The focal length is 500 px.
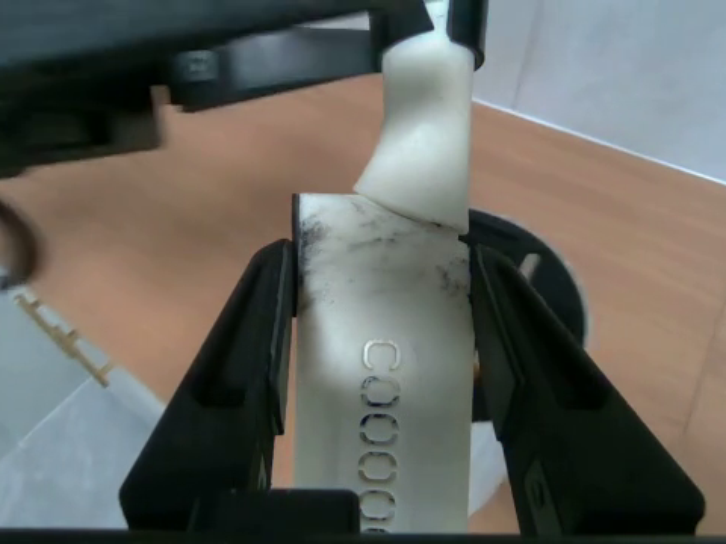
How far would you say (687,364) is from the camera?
45.9 centimetres

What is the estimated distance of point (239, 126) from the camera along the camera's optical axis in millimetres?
734

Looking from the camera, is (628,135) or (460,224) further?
(628,135)

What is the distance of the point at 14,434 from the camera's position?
3.779 feet

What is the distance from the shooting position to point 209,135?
721mm

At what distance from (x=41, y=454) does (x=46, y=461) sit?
26 millimetres

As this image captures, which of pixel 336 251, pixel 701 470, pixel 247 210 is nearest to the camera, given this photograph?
pixel 336 251

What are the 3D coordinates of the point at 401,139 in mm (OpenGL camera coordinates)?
(10, 35, -131)

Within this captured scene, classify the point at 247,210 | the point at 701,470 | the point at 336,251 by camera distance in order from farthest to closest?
the point at 247,210 > the point at 701,470 > the point at 336,251

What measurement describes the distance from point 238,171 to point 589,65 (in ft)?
1.506

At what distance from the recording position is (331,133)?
0.714 metres

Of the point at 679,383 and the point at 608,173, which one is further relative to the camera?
the point at 608,173

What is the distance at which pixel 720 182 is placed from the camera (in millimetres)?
602

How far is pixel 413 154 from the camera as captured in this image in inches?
5.13

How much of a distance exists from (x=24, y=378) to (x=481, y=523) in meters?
1.121

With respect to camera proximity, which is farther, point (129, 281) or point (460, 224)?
point (129, 281)

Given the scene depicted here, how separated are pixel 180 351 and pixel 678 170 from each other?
2.047ft

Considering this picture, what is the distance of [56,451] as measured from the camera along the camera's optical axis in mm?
1222

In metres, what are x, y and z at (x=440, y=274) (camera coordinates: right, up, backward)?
(0.020, -0.001, -0.130)

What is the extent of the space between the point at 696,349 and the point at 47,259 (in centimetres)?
69.2

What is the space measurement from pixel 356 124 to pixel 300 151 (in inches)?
3.93

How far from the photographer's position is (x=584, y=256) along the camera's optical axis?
54.5 cm

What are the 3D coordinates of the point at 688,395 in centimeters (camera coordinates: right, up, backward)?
(28.4, -10.8, -43.9)
